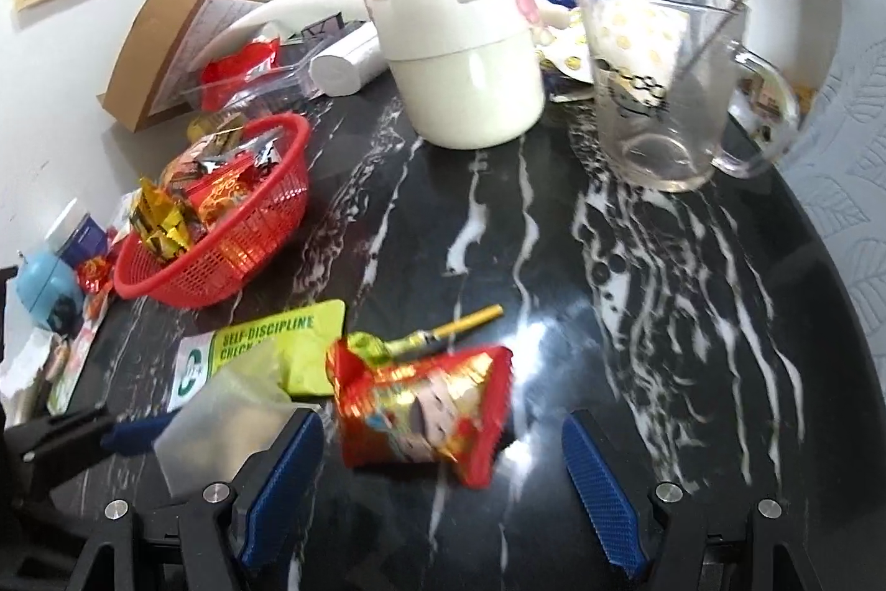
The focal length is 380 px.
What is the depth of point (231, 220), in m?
0.17
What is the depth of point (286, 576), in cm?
12.1
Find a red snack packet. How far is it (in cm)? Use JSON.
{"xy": [445, 406], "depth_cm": 11.1}
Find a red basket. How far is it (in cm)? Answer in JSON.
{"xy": [214, 269], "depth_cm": 18.9}
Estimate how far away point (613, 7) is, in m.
0.11
